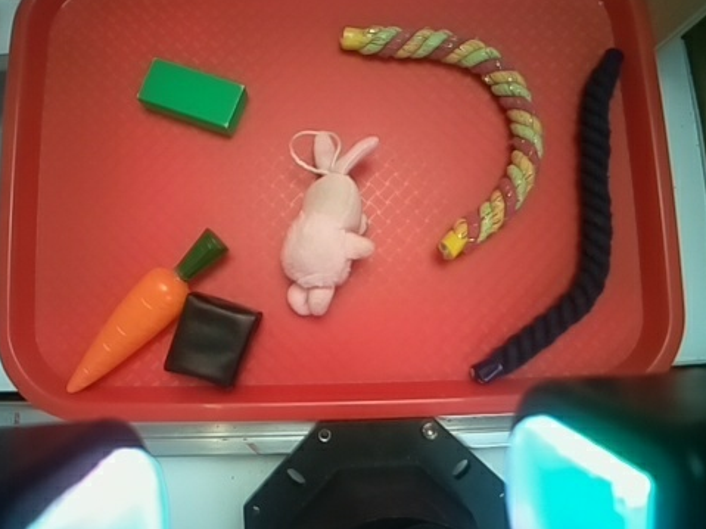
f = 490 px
Not the length, the width: how wide is the green block at pixel 193,97?
About 3.1 centimetres
So how far away from us is the green block at pixel 193,97 in this picture?
About 28.4 centimetres
Measure the green block at pixel 193,97 for me, longest side.
About 6.3 centimetres
